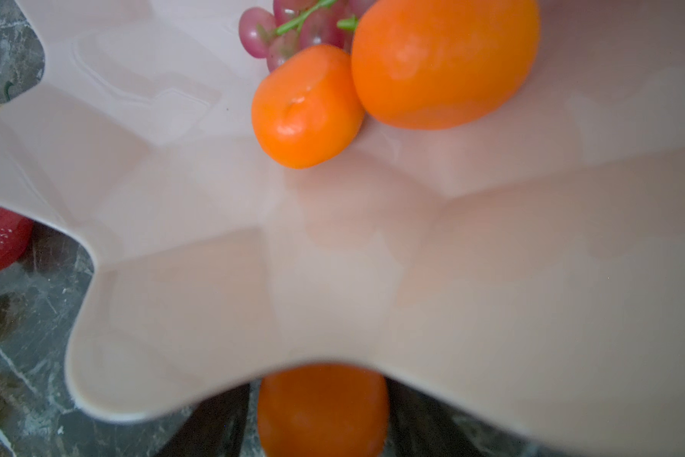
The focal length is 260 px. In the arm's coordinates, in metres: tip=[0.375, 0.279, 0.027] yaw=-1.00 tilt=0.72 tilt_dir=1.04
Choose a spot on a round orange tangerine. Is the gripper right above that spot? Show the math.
Round orange tangerine: pixel (323, 416)
Where the gripper would land: (315, 372)
Error right in the image ~ 0.009 m
Error up in the image ~ -0.004 m
Image right, in the arm's axes = (cos(yaw), sin(yaw)) = (cos(-1.00), sin(-1.00)) = (0.540, -0.841)
Image up, in the arm's axes = (-sin(yaw), cos(yaw)) = (0.841, 0.540)
Move = error right * image right + error up * image up = 0.009 * (0.540, -0.841) + (-0.004) * (0.841, 0.540) = (0.001, -0.010) m
Target = tip + move = (0.375, 0.279) + (0.001, -0.010) = (0.376, 0.269) m
Length of the move = sqrt(0.001**2 + (-0.010)**2) = 0.010 m
Lined up (within 0.02 m)? 0.010 < 0.02, so yes
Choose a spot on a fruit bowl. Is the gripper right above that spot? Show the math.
Fruit bowl: pixel (190, 258)
Where the gripper would land: (315, 372)
Error right in the image ~ -0.032 m
Error up in the image ~ 0.039 m
Image right, in the arm's axes = (cos(yaw), sin(yaw)) = (cos(-1.00), sin(-1.00)) = (0.540, -0.841)
Image up, in the arm's axes = (-sin(yaw), cos(yaw)) = (0.841, 0.540)
Move = error right * image right + error up * image up = -0.032 * (0.540, -0.841) + 0.039 * (0.841, 0.540) = (0.016, 0.048) m
Target = tip + move = (0.375, 0.279) + (0.016, 0.048) = (0.391, 0.327) m
Length of the move = sqrt(0.016**2 + 0.048**2) = 0.051 m
Lined up (within 0.02 m)? 0.051 >= 0.02, so no
